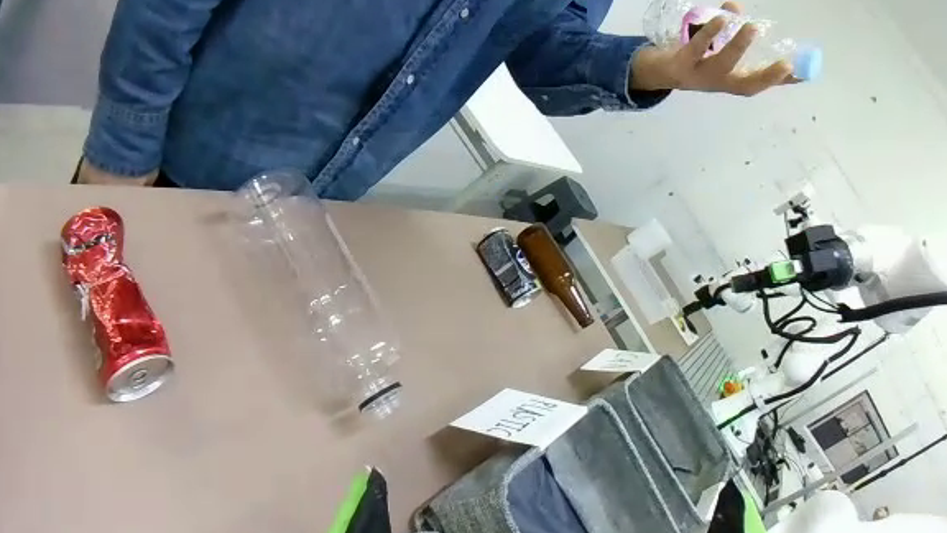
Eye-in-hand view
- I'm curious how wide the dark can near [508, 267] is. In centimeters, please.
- 5.8 cm.
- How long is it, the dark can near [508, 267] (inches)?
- 4.5 in.
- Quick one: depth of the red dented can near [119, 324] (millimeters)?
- 324 mm.
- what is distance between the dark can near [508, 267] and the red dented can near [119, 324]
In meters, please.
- 0.586 m.
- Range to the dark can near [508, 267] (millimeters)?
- 844 mm.
